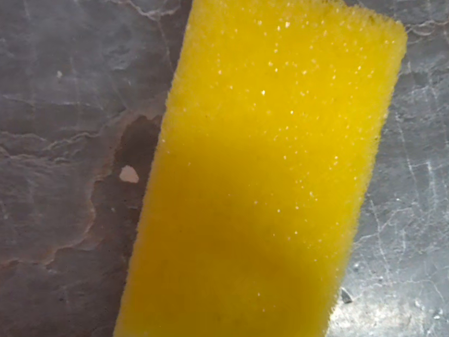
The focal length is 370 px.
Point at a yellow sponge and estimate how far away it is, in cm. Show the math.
Position in the image: (289, 61)
Opposite edges: (158, 145), (362, 198)
Span in the image = sqrt((362 - 158)^2 + (198 - 145)^2) = 211 px
Physical span: about 6.7 cm
Distance from the camera = focal length * physical span / span in the image = 370 * 6.7 / 211 = 11.7 cm
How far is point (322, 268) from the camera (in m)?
0.120
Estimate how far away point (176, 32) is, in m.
0.127
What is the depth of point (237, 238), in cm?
11.6
